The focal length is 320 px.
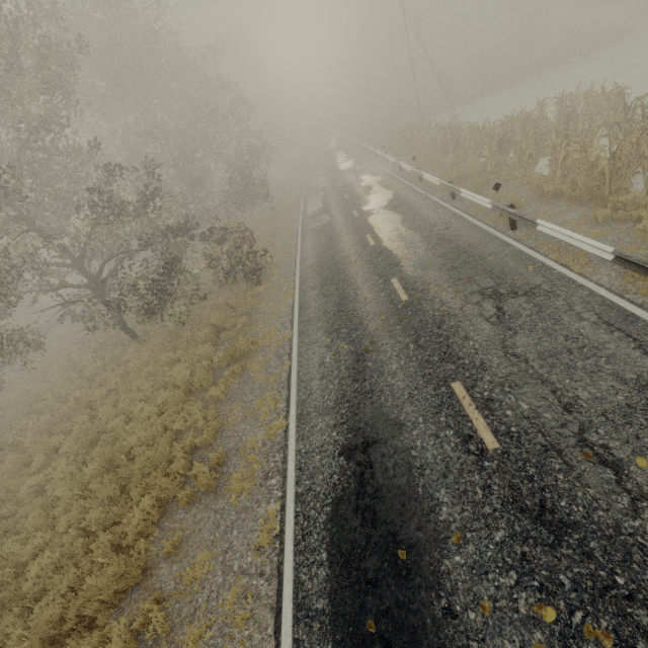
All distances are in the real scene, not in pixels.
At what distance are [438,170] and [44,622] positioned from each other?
22358 millimetres

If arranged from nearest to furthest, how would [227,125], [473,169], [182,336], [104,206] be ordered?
[104,206], [182,336], [473,169], [227,125]

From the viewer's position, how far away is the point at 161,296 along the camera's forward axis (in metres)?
13.9

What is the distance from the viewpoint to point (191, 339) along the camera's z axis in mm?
13352

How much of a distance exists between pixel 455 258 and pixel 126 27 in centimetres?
2464

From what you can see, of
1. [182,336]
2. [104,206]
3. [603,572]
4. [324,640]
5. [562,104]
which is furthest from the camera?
[562,104]

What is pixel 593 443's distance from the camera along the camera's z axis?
181 inches

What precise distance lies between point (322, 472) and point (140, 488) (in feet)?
16.2

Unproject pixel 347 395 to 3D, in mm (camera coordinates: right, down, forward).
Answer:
(542, 1625, 7375)

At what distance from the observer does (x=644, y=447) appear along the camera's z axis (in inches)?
171

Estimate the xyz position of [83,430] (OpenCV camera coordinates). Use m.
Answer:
(-8.16, 3.62, 10.99)

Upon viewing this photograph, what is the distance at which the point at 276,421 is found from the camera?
25.3 feet

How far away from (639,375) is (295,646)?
643cm

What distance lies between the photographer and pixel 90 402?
13.2 m

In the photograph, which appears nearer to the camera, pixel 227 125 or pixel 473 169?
pixel 473 169

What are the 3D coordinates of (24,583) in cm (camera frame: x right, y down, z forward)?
(-629, 546, 682)

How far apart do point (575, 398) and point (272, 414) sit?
246 inches

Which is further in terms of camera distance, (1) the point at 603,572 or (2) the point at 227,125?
(2) the point at 227,125

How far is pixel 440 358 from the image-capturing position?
7.03 metres

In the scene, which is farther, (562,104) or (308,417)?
(562,104)

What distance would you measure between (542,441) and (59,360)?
24.6 meters

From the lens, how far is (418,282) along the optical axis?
987 cm

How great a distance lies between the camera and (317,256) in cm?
1561
